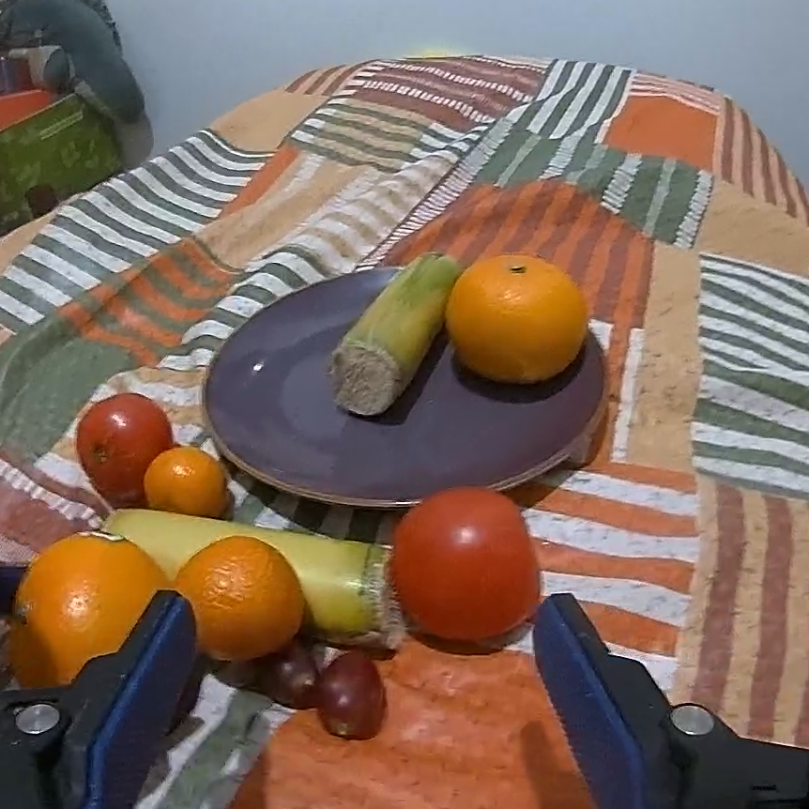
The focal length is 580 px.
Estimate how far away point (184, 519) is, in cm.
20.1
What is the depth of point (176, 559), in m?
0.186
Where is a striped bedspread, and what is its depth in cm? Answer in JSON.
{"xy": [770, 530], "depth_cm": 18.9}
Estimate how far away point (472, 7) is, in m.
1.002
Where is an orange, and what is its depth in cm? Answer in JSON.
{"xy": [515, 313], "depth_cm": 23.8}
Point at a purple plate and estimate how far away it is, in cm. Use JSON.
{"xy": [458, 428], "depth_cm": 25.2}
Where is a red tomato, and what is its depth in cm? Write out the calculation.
Position in the image: (463, 551)
Edge pixels: (446, 491), (480, 639)
Apparent size = √((480 − 446)² + (639 − 491)²) = 152 px
True size ≈ 4.8 cm
Distance from the camera = focal length × true size / apparent size = 580 × 4.8 / 152 = 18.3 cm
